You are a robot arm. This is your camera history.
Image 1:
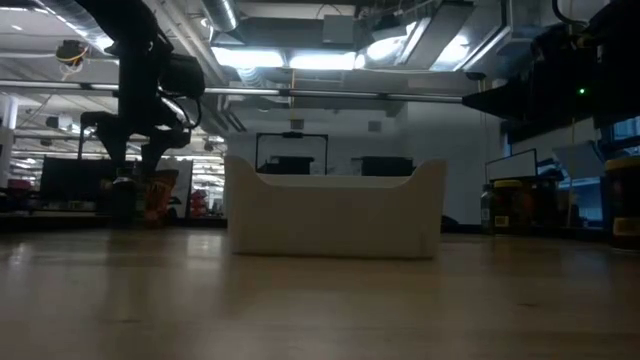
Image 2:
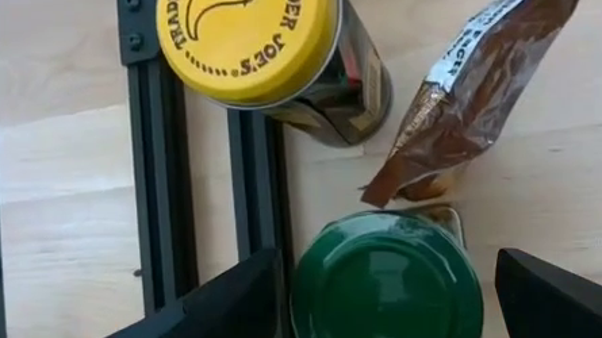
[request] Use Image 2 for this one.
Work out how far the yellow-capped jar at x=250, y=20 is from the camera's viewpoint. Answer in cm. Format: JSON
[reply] {"value_cm": 11}
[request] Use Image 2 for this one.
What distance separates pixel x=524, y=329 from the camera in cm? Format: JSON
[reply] {"value_cm": 9}
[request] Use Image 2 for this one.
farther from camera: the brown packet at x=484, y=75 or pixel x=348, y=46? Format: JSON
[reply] {"value": "pixel x=348, y=46"}
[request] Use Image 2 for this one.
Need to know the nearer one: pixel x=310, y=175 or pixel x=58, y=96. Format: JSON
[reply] {"value": "pixel x=310, y=175"}
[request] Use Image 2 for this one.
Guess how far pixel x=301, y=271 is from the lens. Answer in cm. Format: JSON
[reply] {"value_cm": 11}
